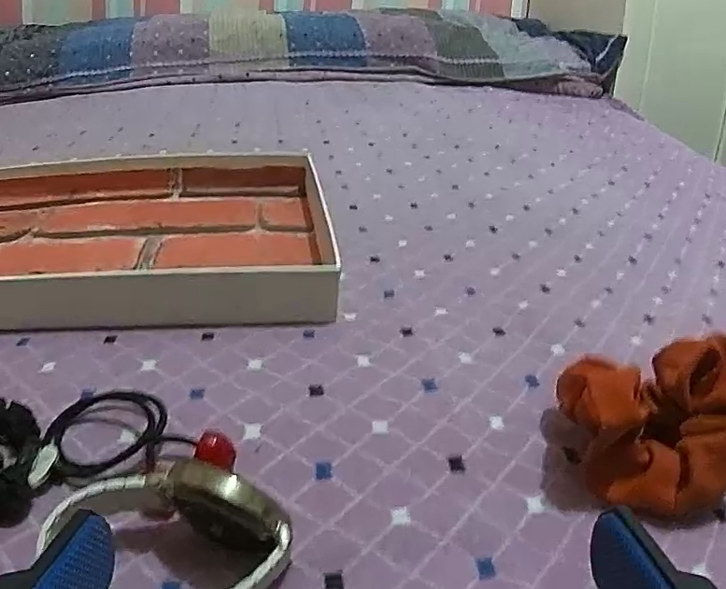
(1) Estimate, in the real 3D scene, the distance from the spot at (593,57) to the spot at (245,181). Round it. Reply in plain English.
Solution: Estimated: 115 centimeters.
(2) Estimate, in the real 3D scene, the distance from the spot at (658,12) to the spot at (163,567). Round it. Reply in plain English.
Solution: Estimated: 156 centimeters.
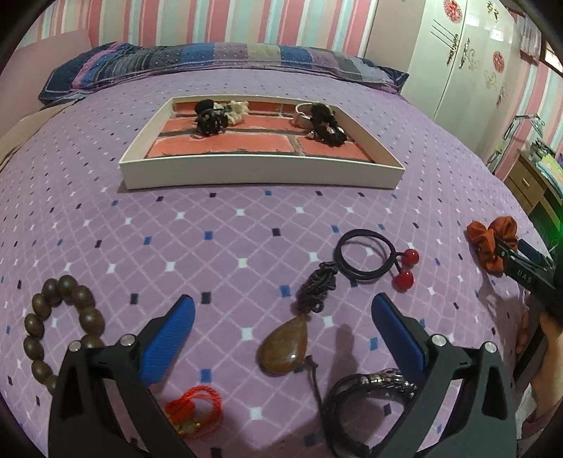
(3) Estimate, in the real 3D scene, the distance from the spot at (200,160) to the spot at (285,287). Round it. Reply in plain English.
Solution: Estimated: 13 centimeters.
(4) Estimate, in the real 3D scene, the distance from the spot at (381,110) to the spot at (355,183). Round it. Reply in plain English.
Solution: Estimated: 54 centimeters.
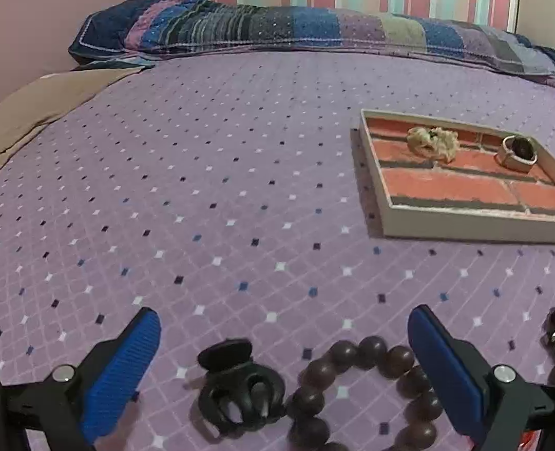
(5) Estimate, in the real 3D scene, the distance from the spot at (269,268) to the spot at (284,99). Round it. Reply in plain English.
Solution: Estimated: 43 centimeters.
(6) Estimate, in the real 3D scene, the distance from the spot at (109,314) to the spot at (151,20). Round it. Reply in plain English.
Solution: Estimated: 131 centimeters.
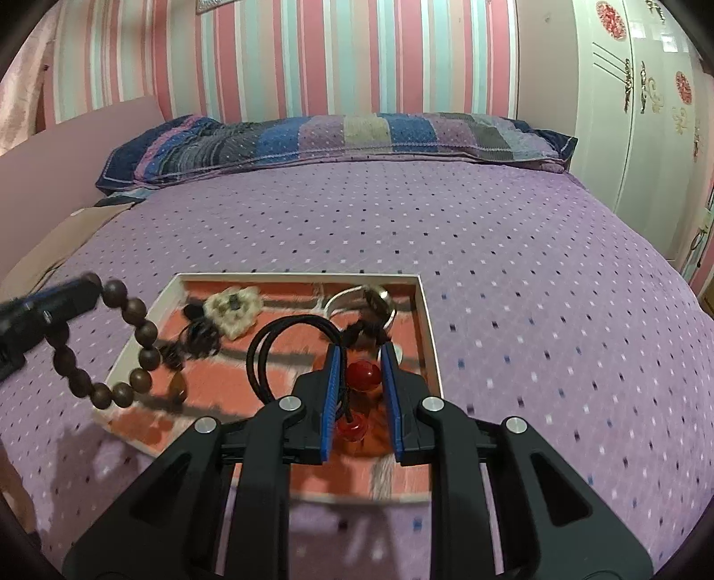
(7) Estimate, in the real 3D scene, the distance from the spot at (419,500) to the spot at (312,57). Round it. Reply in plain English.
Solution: Estimated: 173 centimeters.
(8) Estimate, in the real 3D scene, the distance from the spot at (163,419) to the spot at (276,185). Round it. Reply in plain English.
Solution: Estimated: 67 centimeters.
